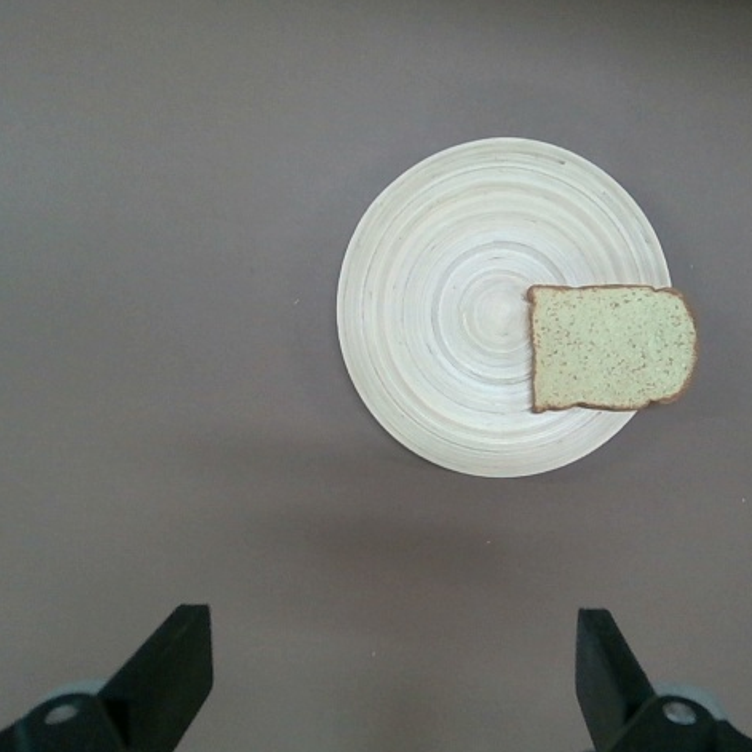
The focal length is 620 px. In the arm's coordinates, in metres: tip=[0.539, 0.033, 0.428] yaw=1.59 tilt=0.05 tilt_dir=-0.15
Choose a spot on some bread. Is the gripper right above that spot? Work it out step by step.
Bread: pixel (613, 347)
Spot straight below the gripper: (429, 392)
Offset right in the picture ≈ 0.164 m
Offset up in the picture ≈ 0.040 m
Picture right, in the arm's axes = (cos(yaw), sin(yaw)) = (cos(1.59), sin(1.59)) = (-0.019, 1.000)
Picture up, in the arm's axes = (-sin(yaw), cos(yaw)) = (-1.000, -0.019)
Move = offset right × picture right + offset up × picture up = 0.164 × (-0.019, 1.000) + 0.040 × (-1.000, -0.019) = (-0.043, 0.163) m
Target = tip + move = (0.539, 0.033) + (-0.043, 0.163) = (0.496, 0.196) m
Distance to move = √((-0.043)² + 0.163²) = 0.169 m
Lined up (within 0.02 m)? 0.169 ≥ 0.02, so no
